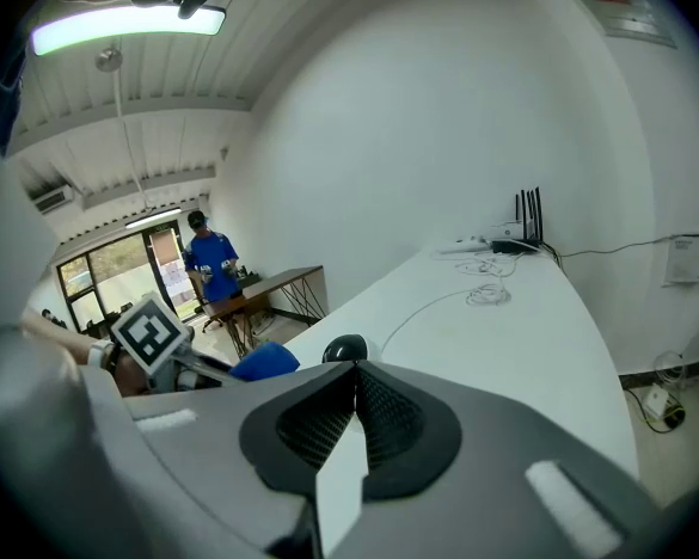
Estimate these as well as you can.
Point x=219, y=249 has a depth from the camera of 141.1 cm.
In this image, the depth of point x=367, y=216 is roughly 112.2 cm.
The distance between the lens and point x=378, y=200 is 103.1 cm.
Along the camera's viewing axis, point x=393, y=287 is 58.2 cm out.
